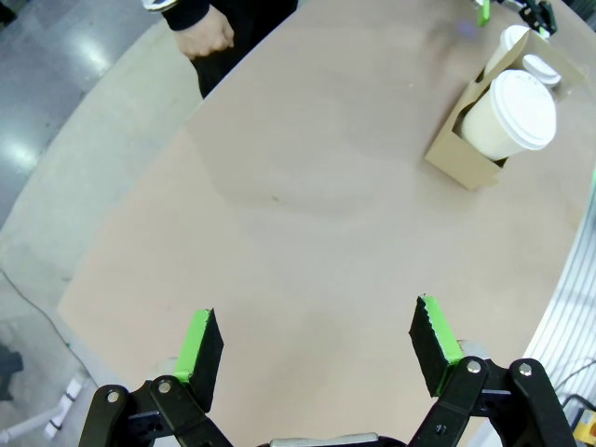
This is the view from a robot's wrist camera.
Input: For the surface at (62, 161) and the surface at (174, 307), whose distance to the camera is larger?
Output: surface at (62, 161)
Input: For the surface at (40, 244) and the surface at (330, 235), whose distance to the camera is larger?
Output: surface at (40, 244)
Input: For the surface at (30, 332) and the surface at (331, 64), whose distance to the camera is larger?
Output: surface at (30, 332)
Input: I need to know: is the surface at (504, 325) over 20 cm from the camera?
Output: yes
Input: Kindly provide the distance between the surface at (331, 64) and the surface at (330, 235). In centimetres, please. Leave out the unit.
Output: 26.0
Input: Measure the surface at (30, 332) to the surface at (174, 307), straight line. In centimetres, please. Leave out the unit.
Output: 161.9
